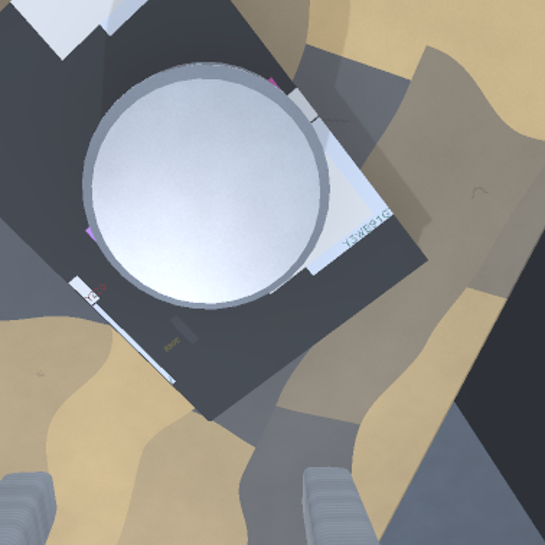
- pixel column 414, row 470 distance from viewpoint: 315mm.
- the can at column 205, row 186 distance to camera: 211mm.
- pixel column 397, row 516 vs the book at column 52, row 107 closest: The book at column 52, row 107.
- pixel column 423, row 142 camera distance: 259mm.
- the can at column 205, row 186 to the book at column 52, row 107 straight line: 70mm.
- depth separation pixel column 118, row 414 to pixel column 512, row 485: 511mm.
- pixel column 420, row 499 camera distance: 1471mm.
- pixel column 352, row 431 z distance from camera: 304mm.
